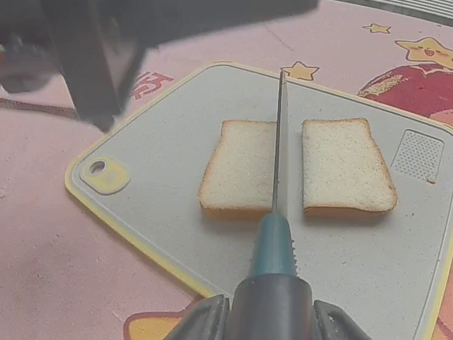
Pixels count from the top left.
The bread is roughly 5.5 cm across.
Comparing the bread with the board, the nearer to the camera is the board.
